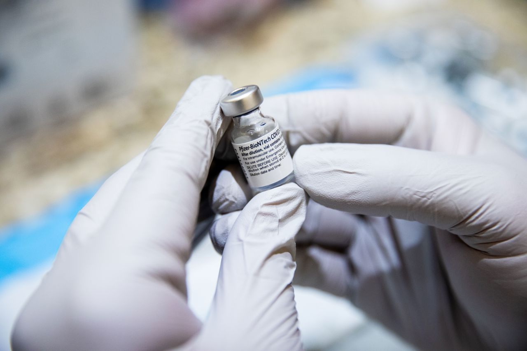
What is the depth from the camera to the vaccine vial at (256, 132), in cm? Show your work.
Edges: (236, 88), (276, 187)
Real span across the line of sight ≈ 3.4 cm
Apparent span = √((276 - 236)² + (187 - 88)²) = 107 px
Focal length ≈ 540 px
Distance from the camera = focal length × real span / apparent span = 540 × 3.4 / 107 = 17.2 cm
